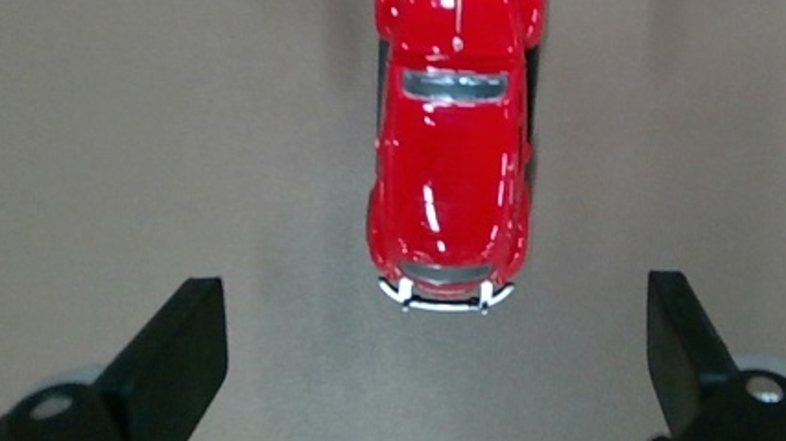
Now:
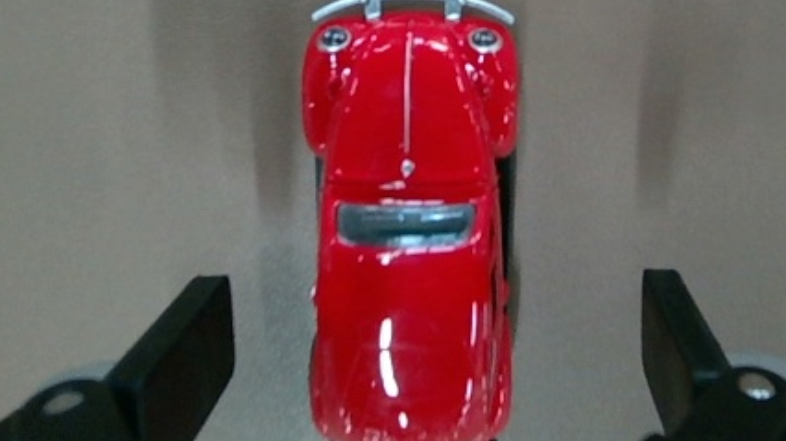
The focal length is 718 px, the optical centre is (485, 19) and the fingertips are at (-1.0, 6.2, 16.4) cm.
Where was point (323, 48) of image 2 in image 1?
out of view
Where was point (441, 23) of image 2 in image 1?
out of view
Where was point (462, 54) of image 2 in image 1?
out of view
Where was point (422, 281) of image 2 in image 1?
[464, 130]
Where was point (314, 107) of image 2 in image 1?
out of view
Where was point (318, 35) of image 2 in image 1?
out of view
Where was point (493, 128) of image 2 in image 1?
[524, 22]
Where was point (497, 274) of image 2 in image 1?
[522, 134]
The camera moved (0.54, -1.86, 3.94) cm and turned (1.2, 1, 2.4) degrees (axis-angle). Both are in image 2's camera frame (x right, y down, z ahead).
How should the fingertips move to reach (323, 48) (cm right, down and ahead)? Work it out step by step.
Same point in image 1: out of view, so can't triangulate
Depth ≈ 14.6 cm
Right of the camera = (x − centre x) × depth / focal length = (323 − 485) × 14.6 / 718 = -3.3 cm
Down from the camera = (y − centre y) × depth / focal length = (48 − 19) × 14.6 / 718 = 0.6 cm
Offset = (right, down, depth) − fingertips = (-3.3, 0.6, 14.6) − (-1.0, 6.2, 16.4) = (-2.3, -5.6, -1.8) cm
Between the fingers? no
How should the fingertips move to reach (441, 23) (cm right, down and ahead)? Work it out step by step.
Same point in image 1: out of view, so can't triangulate
Depth ≈ 14.8 cm
Right of the camera = (x − centre x) × depth / focal length = (441 − 485) × 14.8 / 718 = -0.9 cm
Down from the camera = (y − centre y) × depth / focal length = (23 − 19) × 14.8 / 718 = 0.1 cm
Offset = (right, down, depth) − fingertips = (-0.9, 0.1, 14.8) − (-1.0, 6.2, 16.4) = (0.1, -6.1, -1.6) cm
Between the fingers? no
